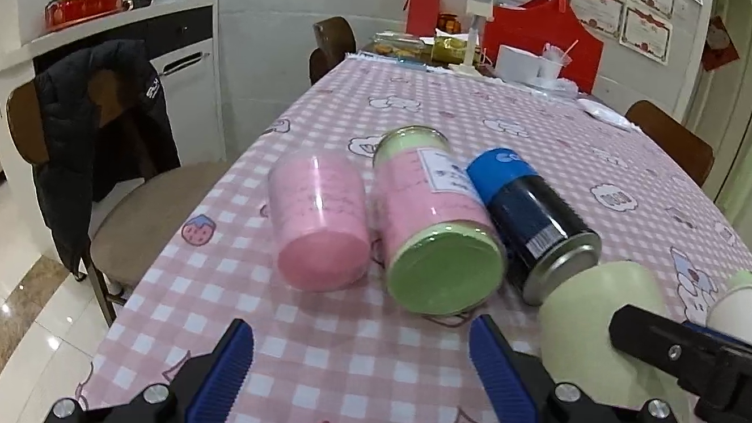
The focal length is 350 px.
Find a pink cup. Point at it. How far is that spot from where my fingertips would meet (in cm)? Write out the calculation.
Where the fingertips would meet: at (358, 322), depth ≈ 13.1 cm
Pink cup: at (317, 195), depth ≈ 19.5 cm
Forward = object depth − fingertip depth = 19.5 − 13.1 = 6.4 cm
Right of the fingertips ≈ -2.3 cm
Down from the fingertips ≈ -5.4 cm
Total distance = √(forward² + right² + down²) = √(6.4² + (-2.3)² + (-5.4)²) = 8.7 cm
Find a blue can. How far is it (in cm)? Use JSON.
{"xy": [547, 241], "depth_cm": 18.6}
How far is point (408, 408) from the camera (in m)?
0.159
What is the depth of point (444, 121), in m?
0.476
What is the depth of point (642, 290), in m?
0.125
